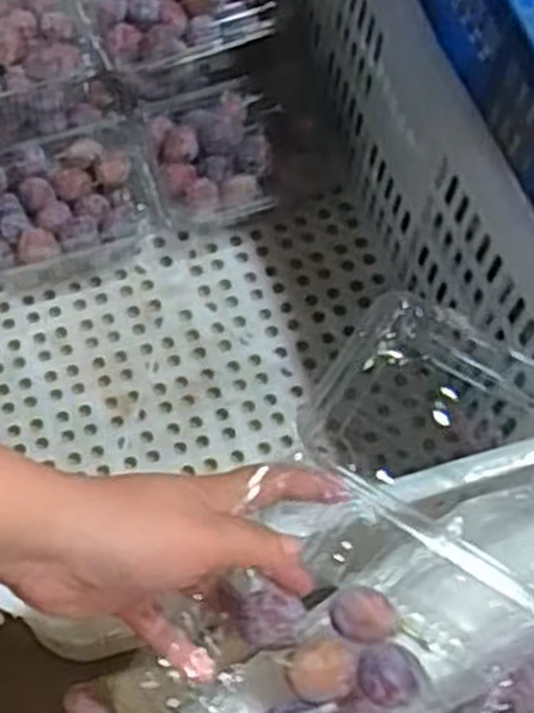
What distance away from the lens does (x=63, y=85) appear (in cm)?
83.0

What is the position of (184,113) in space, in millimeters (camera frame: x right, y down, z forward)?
(-79, -228, 919)

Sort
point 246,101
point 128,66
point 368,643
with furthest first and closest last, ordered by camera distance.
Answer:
point 246,101 > point 128,66 > point 368,643

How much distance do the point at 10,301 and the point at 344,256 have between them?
1.026 ft

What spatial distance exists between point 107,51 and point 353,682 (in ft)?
2.019

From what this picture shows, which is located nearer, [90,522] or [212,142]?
[90,522]

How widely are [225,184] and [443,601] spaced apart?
0.489 m

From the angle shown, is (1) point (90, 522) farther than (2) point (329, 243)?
No

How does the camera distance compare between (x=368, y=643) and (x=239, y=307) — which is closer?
(x=368, y=643)

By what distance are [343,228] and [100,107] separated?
0.827 ft

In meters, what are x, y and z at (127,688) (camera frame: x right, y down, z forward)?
(-0.112, 0.266, 0.750)

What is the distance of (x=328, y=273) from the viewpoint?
90.7cm

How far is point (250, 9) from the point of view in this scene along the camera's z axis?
862mm

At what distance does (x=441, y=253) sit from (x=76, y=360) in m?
0.328

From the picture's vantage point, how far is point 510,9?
25.59 inches

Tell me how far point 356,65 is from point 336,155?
0.253ft

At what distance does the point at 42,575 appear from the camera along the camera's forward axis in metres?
0.377

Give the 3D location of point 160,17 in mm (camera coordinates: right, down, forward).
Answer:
(-96, -300, 868)

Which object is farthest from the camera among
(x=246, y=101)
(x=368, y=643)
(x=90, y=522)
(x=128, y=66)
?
(x=246, y=101)

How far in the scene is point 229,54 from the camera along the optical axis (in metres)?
0.889

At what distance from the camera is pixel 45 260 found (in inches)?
32.79

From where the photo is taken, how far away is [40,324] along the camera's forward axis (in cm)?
87.5

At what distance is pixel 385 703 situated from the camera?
0.439 meters
